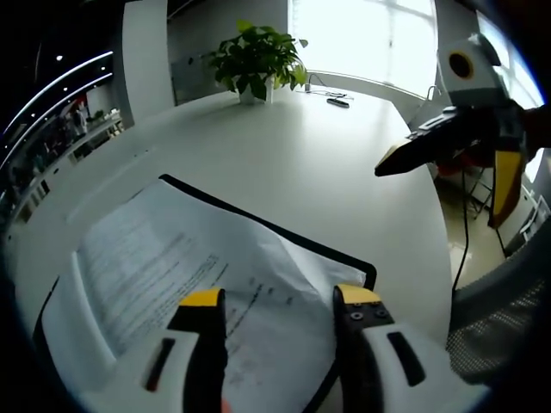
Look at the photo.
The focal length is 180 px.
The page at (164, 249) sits 14.2 cm from the camera.
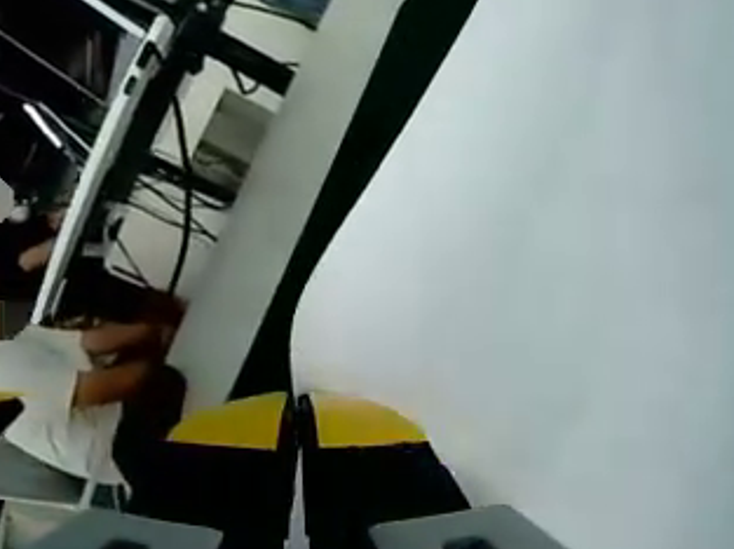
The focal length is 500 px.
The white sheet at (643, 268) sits 9.7 cm from the camera.
